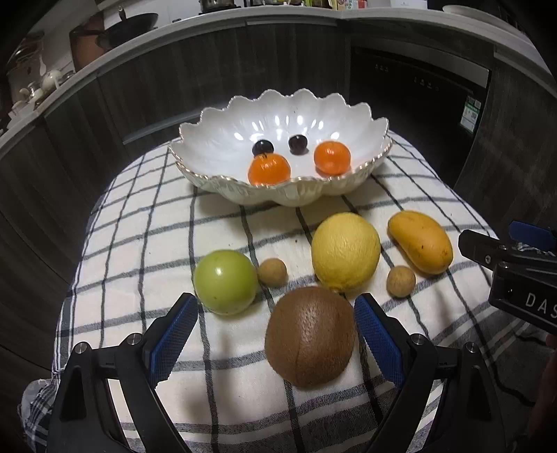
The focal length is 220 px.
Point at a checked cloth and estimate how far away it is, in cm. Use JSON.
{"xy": [153, 225], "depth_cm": 23.6}
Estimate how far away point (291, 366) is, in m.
0.100
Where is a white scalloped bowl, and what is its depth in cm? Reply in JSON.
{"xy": [213, 154], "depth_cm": 29.3}
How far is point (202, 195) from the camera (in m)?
0.264
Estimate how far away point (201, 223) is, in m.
0.231
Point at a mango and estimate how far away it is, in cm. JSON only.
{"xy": [420, 236], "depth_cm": 15.9}
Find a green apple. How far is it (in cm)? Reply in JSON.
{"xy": [225, 277], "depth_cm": 14.0}
